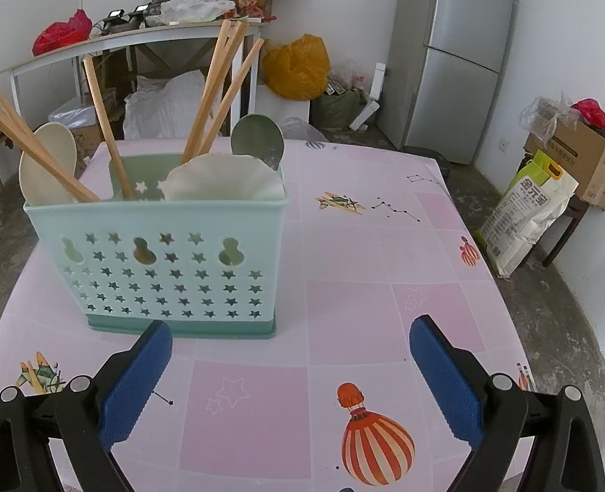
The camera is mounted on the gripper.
Tell me how far into the scene the point at [276, 358] sits, measured from the camera.
A. 104 cm
B. 24 cm
C. 64 cm
D. 39 cm
Answer: B
In terms of distance from the camera, by what margin does the point at [308, 220] exceed the point at [227, 355]?
A. 63 cm
B. 129 cm
C. 31 cm
D. 15 cm
Answer: D
From this vantage point, how far off is the point at [367, 7]?
A. 87 cm
B. 156 cm
C. 49 cm
Answer: B
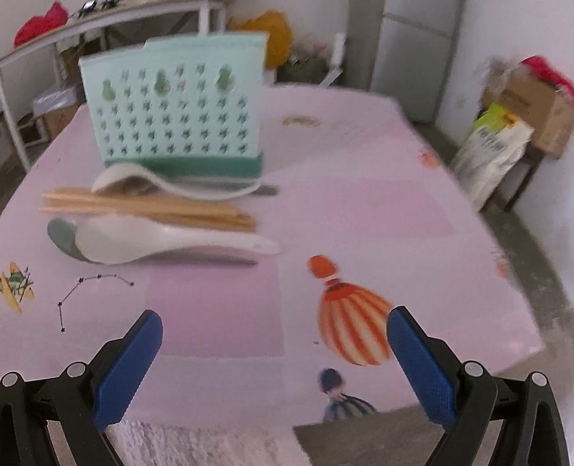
Tell me how far into the scene the point at [413, 381] sits, measured from the camera.
A. 8 cm
B. 4 cm
Answer: A
In terms of distance from the camera, by what margin does the point at [459, 54] exceed the point at [293, 301]?
A. 535 cm
B. 56 cm
C. 252 cm
D. 119 cm
Answer: D
From this vantage point, how far off is the point at [405, 282]?
A. 13 cm
B. 21 cm
Answer: B
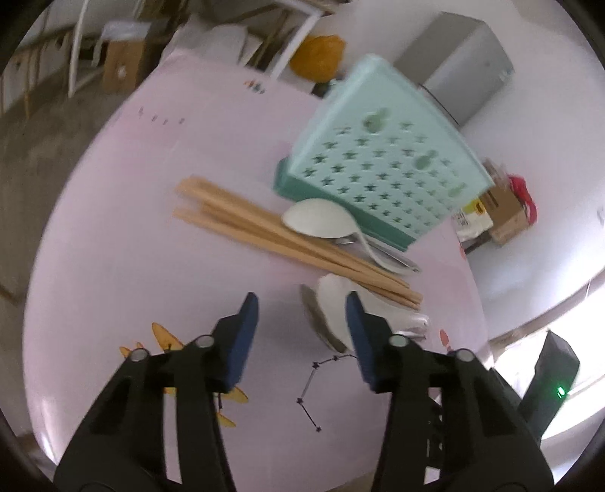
Tell me how far into the scene the point at [306, 176] sits, measured from the camera.
A. 29 cm
B. 20 cm
Answer: B
From this vantage point, how far off is the point at [169, 393]?
A. 32 cm
B. 9 cm
C. 17 cm
Answer: B
